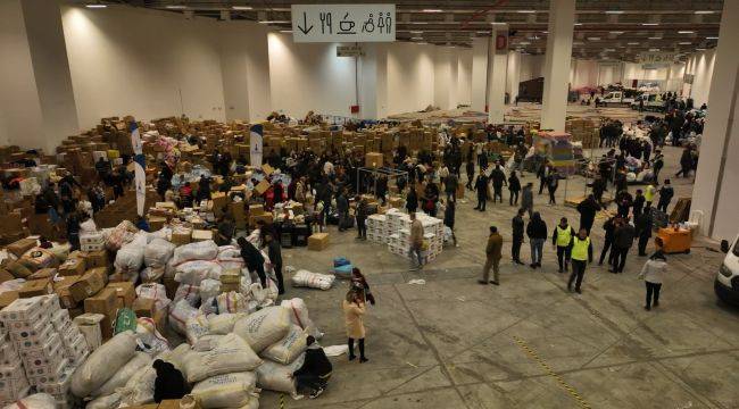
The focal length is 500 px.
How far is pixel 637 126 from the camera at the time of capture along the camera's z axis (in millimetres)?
27641

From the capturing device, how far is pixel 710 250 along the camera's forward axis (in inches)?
452

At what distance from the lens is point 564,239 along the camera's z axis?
996cm

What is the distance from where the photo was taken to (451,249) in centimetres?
1171

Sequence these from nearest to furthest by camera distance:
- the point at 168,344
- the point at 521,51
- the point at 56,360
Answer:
the point at 56,360 < the point at 168,344 < the point at 521,51

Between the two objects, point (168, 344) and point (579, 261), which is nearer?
point (168, 344)

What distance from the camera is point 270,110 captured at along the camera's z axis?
29.5 metres

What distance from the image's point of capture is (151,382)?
5914 millimetres

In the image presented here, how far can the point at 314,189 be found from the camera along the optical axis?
1522 cm

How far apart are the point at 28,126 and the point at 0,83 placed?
1450 mm

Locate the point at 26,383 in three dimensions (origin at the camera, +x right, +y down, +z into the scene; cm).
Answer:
(-394, 206, 571)

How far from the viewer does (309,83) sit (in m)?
34.3

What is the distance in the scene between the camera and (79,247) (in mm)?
9992

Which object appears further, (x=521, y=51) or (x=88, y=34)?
(x=521, y=51)

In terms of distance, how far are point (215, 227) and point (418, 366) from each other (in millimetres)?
7007

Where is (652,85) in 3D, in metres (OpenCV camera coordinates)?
(37.94, -15.95, 66.75)

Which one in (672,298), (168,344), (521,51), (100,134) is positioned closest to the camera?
(168,344)

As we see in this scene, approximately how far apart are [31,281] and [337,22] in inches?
360

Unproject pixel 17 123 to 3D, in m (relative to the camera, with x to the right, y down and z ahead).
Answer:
(-11.19, -2.58, 15.80)

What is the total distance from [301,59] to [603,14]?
1838 centimetres

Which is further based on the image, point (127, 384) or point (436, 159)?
point (436, 159)

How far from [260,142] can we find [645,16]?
802 inches

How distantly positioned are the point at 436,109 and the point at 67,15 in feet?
112
